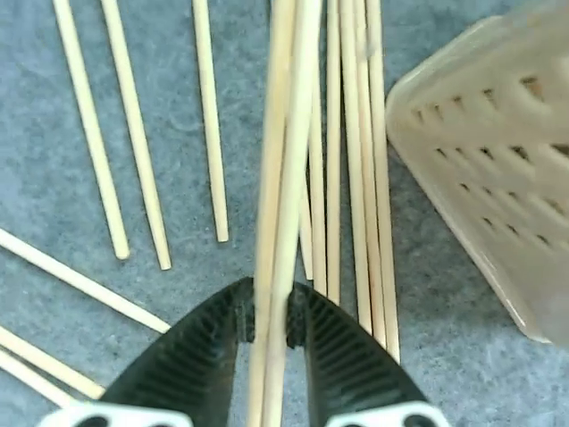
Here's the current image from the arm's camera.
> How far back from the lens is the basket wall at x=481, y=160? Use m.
0.120 m
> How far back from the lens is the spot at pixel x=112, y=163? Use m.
0.172 m
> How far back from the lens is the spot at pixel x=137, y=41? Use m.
0.166 m
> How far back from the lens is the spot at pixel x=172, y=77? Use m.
0.169 m
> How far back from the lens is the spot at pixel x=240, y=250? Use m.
0.180 m
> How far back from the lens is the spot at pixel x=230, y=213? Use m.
0.178 m
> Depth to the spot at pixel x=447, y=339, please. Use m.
0.190 m
